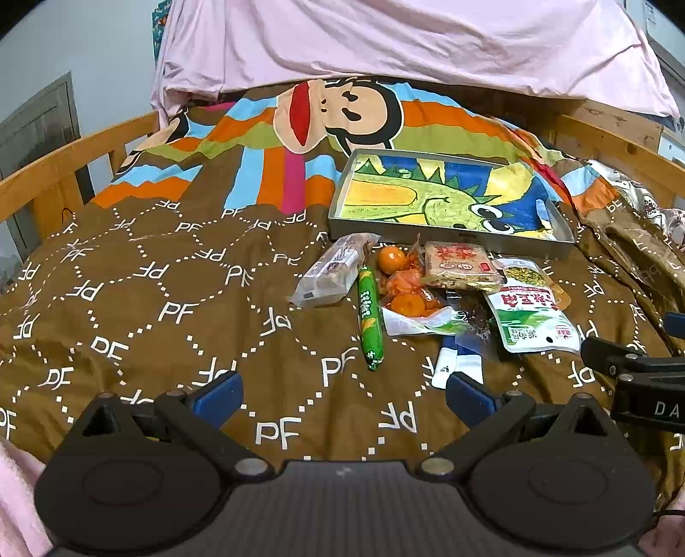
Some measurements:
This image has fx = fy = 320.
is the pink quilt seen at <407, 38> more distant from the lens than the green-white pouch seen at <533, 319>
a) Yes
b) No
a) Yes
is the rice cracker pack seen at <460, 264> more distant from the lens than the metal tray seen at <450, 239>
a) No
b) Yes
a) No
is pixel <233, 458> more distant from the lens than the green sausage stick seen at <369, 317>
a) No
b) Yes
a) No
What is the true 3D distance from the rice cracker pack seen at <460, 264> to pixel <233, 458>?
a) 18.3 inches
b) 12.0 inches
b) 12.0 inches
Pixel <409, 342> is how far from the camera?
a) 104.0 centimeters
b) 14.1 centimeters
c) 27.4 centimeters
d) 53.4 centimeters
c) 27.4 centimeters
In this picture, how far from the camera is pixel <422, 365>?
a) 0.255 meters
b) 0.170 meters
a) 0.255 meters
